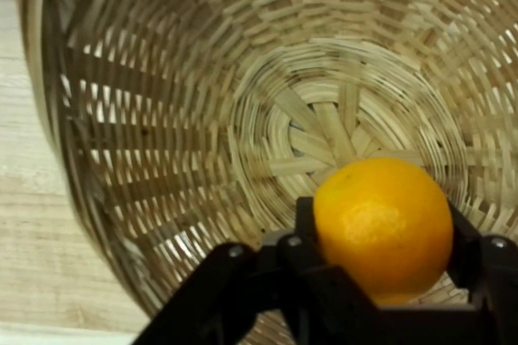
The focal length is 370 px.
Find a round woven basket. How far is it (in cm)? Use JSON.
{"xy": [136, 149], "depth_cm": 14.2}
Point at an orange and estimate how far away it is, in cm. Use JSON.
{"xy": [382, 215], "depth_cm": 12.6}
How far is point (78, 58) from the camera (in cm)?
11.7
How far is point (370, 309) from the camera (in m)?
0.085
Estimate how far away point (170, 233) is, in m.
0.152
